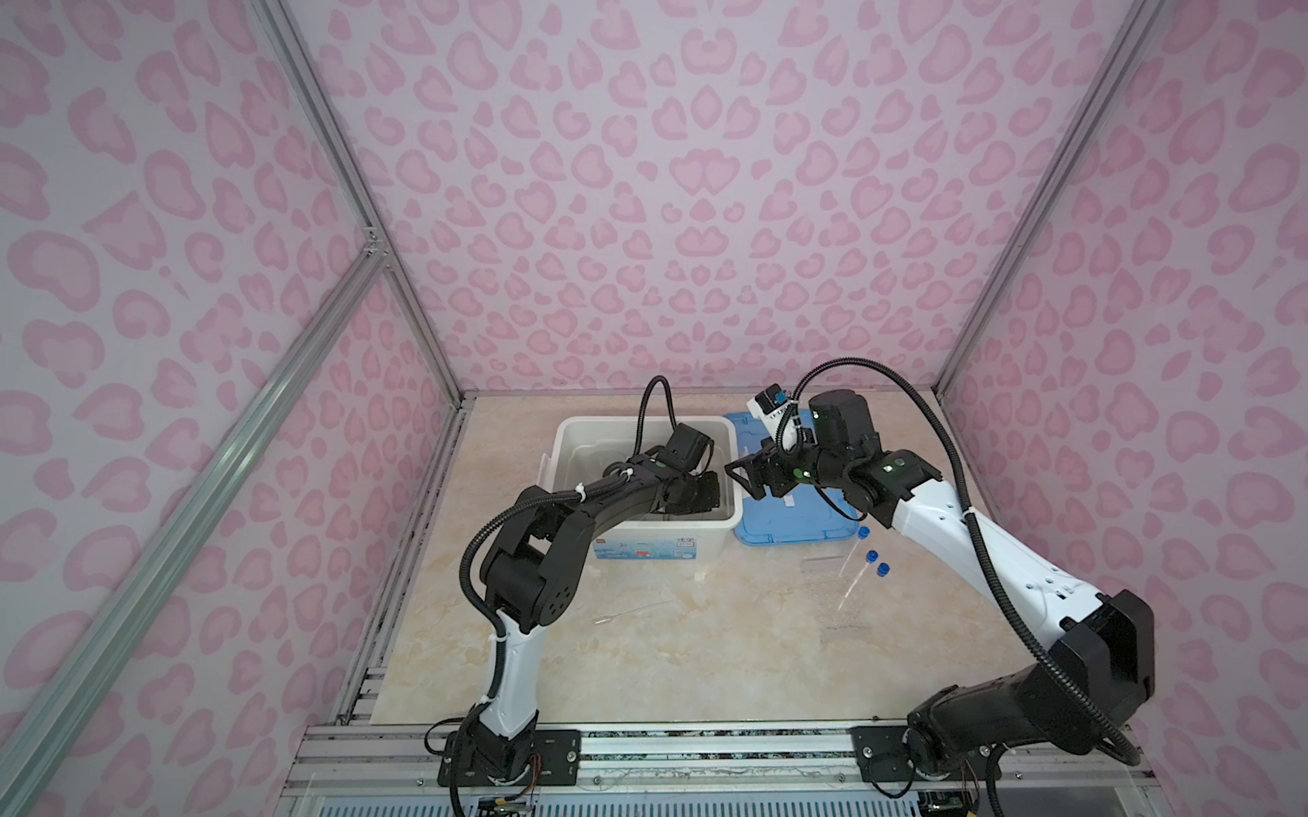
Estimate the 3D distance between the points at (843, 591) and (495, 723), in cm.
59.2
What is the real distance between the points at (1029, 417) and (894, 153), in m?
0.56
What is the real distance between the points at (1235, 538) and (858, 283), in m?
0.68
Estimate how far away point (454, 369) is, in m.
1.21
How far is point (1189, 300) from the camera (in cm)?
68.2
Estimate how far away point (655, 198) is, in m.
0.92
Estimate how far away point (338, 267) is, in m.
0.86
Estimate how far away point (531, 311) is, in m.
1.10
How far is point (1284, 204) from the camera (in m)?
0.58
